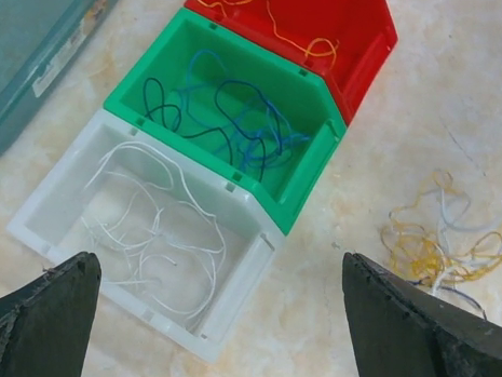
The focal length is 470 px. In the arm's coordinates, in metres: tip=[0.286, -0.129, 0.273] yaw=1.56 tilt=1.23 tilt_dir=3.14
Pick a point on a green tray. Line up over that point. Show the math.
Green tray: at (296, 90)
Spot straight below the gripper: (228, 336)
Offset right in the picture ≈ 0.060 m
Offset up in the picture ≈ 0.202 m
Picture right, in the arm's axes = (cos(yaw), sin(yaw)) = (cos(1.56), sin(1.56)) = (0.011, 1.000)
Picture up, in the arm's axes = (-sin(yaw), cos(yaw)) = (-1.000, 0.011)
Move = offset right × picture right + offset up × picture up = 0.060 × (0.011, 1.000) + 0.202 × (-1.000, 0.011) = (-0.201, 0.062) m
Target = tip + move = (0.286, -0.129) + (-0.201, 0.062) = (0.085, -0.067) m
Length of the move = √((-0.201)² + 0.062²) = 0.210 m
Already lined up (within 0.02 m)? 0.210 ≥ 0.02, so no
